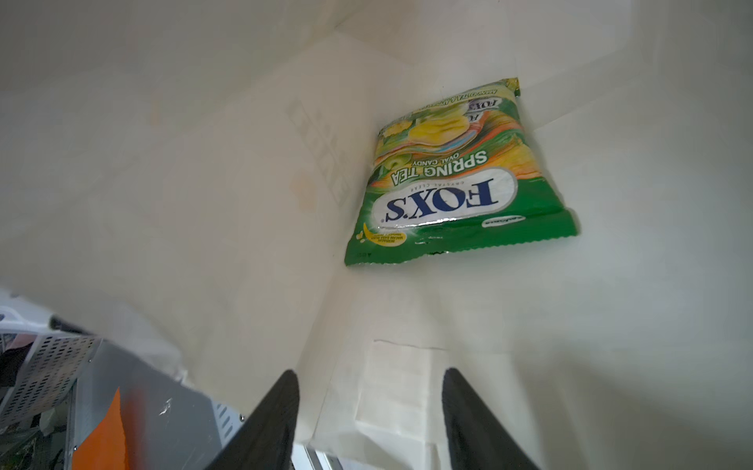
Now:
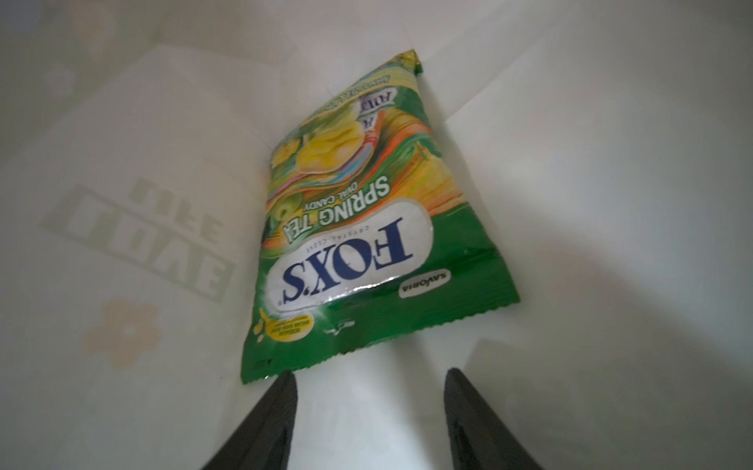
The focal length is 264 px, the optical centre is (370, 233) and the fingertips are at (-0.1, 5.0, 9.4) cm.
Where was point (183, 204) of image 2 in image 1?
[334, 136]
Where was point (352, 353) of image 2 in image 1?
[439, 254]
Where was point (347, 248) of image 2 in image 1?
[446, 191]
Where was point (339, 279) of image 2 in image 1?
[436, 210]
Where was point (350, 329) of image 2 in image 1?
[437, 243]
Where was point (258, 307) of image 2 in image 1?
[362, 222]
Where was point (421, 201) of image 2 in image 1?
[511, 169]
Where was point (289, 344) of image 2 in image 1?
[385, 247]
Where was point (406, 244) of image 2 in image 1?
[494, 194]
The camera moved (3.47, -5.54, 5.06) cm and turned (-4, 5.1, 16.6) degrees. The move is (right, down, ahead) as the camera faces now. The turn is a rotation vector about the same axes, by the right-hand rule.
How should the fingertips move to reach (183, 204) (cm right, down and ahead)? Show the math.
Match in image 1: (334, 136)
Lens distortion: small
Without the rotation = (334, 136) rotated by (4, -5.1, -16.6) degrees = (278, 131)
Disparity in x = 278 − 183 = 95 px
Pixels from centre = 278 − 370 = -92 px
Depth = (focal length × move right − pixels from centre × move ahead) / disparity = (264 × 3.47 − (-92) × 5.06) / 95 = (916.08 − (-465.52)) / 95 = 1381.6 / 95 = 14.5 cm
Right of the camera = (x − centre x) × depth / focal length = (183 − 370) × 14.5 / 264 = -10.3 cm
Down from the camera = (y − centre y) × depth / focal length = (204 − 233) × 14.5 / 264 = -1.6 cm
From the fingertips = (right, down, depth) − fingertips = (-10.3, -1.6, 14.5) − (-0.1, 5.0, 9.4) = (-10.2, -6.6, 5.1) cm
Is that point where the fingertips would close? no
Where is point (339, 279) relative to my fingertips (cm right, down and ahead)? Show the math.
Match in image 1: (436, 210)
Lens distortion: small
Without the rotation = (436, 210) rotated by (4, -5.1, -16.6) degrees = (401, 178)
Disparity in y = 178 − 279 = -101 px
Pixels from centre = 178 − 233 = -55 px
Depth = (focal length × move down − pixels from centre × move ahead) / disparity = (264 × (-5.54) − (-55) × 5.06) / (-101) = (-1462.56 − (-278.3)) / (-101) = -1184.26 / (-101) = 11.7 cm
Right of the camera = (x − centre x) × depth / focal length = (339 − 370) × 11.7 / 264 = -1.4 cm
Down from the camera = (y − centre y) × depth / focal length = (279 − 233) × 11.7 / 264 = 2.0 cm
From the fingertips = (right, down, depth) − fingertips = (-1.4, 2.0, 11.7) − (-0.1, 5.0, 9.4) = (-1.3, -3.0, 2.3) cm
Is that point where the fingertips would close? no
